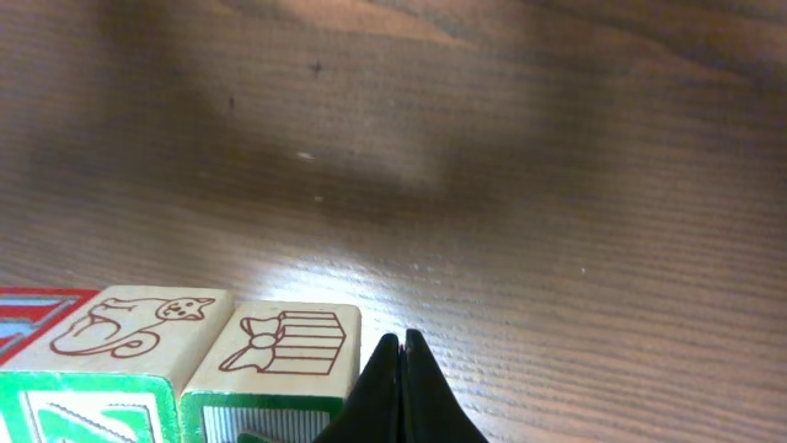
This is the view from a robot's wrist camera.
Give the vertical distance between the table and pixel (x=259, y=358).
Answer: Around 7.6 centimetres
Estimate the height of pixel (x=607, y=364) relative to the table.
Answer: Around 0.0 centimetres
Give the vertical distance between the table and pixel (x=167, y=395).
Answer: Around 8.8 centimetres
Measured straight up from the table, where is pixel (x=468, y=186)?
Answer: Around 0.0 centimetres
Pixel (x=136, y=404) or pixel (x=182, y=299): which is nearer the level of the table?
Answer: Pixel (x=182, y=299)
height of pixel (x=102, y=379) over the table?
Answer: Around 9.0 centimetres
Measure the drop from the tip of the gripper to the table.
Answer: Around 6.3 centimetres
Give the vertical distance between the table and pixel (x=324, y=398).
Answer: Around 8.4 centimetres
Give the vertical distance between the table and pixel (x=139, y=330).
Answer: Around 7.7 centimetres
